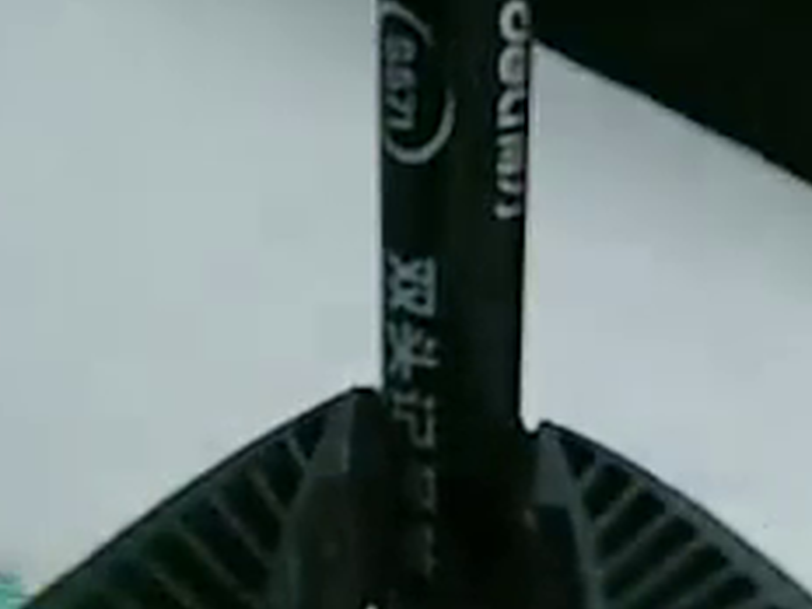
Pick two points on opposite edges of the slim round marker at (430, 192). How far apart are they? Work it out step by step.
Physical span ≈ 1.2 cm
Edge pixels: (379, 192), (526, 192)
Apparent span = 526 − 379 = 147 px
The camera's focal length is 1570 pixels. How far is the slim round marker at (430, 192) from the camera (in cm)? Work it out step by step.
Depth = focal length × physical span / apparent span = 1570 × 1.2 / 147 = 12.8 cm
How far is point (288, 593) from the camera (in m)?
0.108
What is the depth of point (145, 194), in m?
0.428
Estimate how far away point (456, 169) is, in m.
0.128
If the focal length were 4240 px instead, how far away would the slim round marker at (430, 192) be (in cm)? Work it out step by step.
Depth = focal length × physical span / apparent span = 4240 × 1.2 / 147 = 34.6 cm
